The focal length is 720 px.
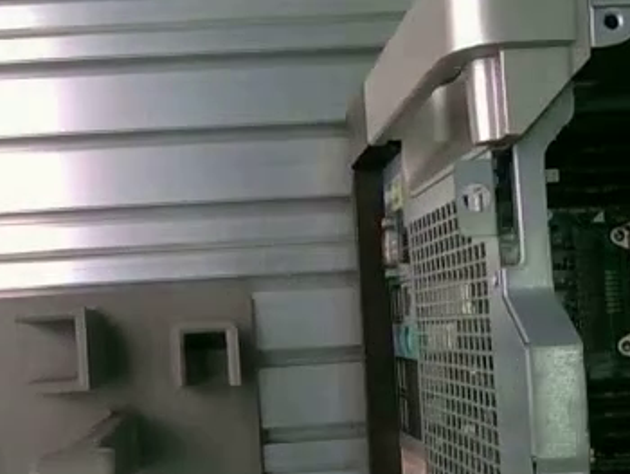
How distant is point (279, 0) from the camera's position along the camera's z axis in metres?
0.396

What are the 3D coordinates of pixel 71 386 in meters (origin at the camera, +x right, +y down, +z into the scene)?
(-0.111, 0.068, 0.312)

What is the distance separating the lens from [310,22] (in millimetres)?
397

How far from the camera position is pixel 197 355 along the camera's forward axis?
34.9 cm

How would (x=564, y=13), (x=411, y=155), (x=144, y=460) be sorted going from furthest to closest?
1. (x=144, y=460)
2. (x=411, y=155)
3. (x=564, y=13)

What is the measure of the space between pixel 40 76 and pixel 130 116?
5.3 cm

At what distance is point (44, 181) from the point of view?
1.198 ft

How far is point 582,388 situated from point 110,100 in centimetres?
27.2

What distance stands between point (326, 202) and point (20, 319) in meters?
0.167

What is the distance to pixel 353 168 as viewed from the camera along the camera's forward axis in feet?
1.221

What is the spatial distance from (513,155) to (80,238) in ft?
0.740

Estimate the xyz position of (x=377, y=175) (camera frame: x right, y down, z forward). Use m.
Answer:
(0.030, -0.030, 0.371)

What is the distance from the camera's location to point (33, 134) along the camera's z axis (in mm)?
367

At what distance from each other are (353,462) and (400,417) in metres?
0.039

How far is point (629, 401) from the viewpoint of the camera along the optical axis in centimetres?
37.2

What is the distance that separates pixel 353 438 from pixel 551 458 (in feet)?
0.569

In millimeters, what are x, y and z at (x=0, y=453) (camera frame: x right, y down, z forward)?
(-159, 109, 338)

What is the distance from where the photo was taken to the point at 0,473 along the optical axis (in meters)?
0.336

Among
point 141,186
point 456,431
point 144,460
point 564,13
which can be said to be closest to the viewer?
point 564,13

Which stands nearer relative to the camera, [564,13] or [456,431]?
[564,13]

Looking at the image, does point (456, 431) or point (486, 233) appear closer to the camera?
point (486, 233)

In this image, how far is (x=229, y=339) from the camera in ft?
1.068

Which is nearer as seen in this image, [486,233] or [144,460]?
[486,233]
